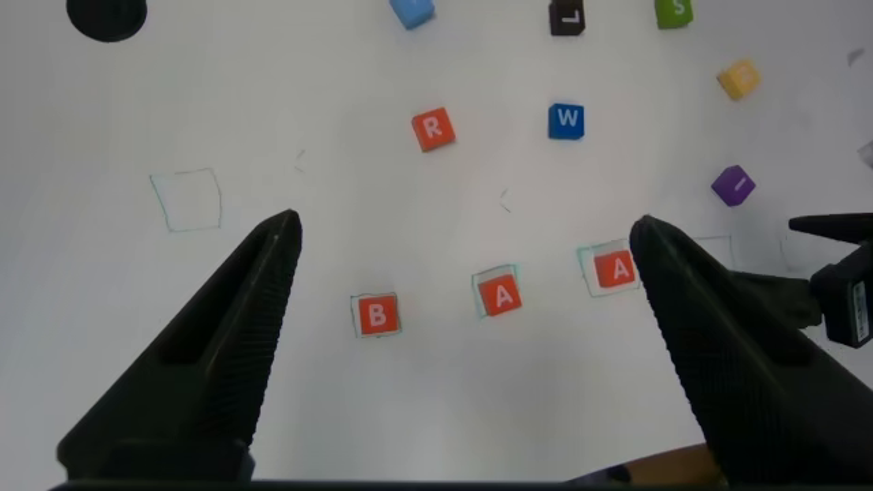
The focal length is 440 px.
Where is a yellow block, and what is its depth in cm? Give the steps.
Pixel: (740, 78)
Edges: (731, 66), (750, 94)
Apparent span = √((750 − 731)² + (94 − 66)²) = 34 px
True span ≈ 3.5 cm
Depth = focal length × true span ÷ apparent span = 440 × 3.5 ÷ 34 = 45.3 cm
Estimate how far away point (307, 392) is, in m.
0.368
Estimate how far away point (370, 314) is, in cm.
36.8
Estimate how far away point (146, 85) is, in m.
0.362
